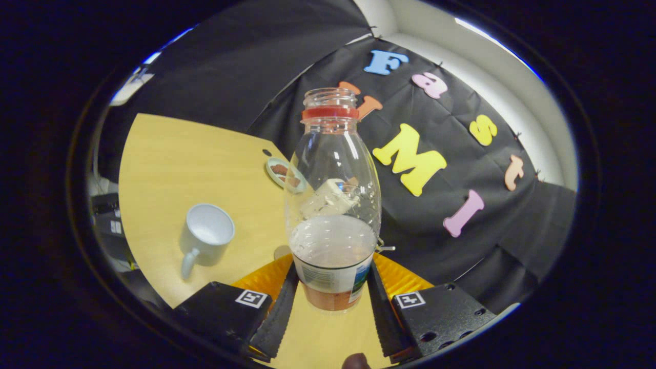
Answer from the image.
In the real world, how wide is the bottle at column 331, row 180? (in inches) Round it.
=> Around 2 inches
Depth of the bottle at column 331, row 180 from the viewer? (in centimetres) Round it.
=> Around 8 centimetres
